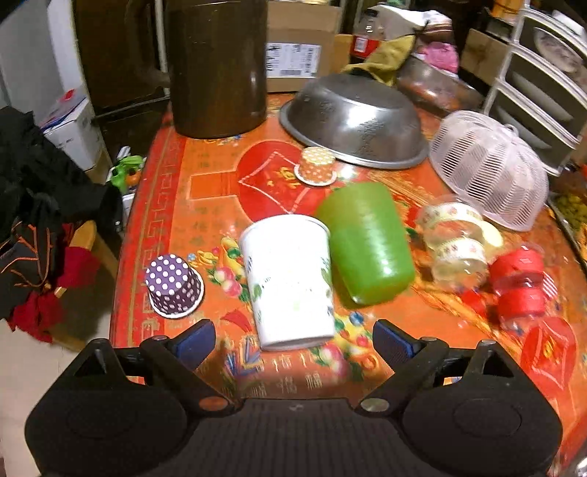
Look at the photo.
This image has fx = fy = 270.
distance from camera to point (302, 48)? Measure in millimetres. 382 millimetres
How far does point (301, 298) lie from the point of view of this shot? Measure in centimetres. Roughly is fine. 16 centimetres
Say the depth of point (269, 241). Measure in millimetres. 174 millimetres
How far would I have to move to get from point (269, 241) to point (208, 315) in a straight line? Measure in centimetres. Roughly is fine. 8 centimetres
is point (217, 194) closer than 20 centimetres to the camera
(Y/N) N
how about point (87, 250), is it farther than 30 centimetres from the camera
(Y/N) Y
